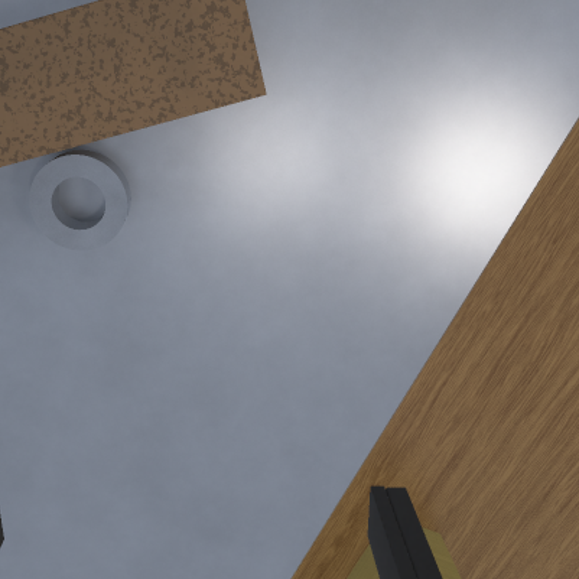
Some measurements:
The axial distance from the jaws to the box at (104, 68) is 275 millimeters.
The left-right offset of the box at (104, 68) with respect to the end effector is 60 millimeters to the left.
Along the gripper's pointing direction, the spot at pixel (120, 363) lies ahead of the fingertips by 305 millimeters.
The arm's lateral step to align the jaws with the spot at pixel (120, 363) is 66 millimeters to the left.
In the wrist camera image, pointing straight at the box at (104, 68) requires the gripper to move up.
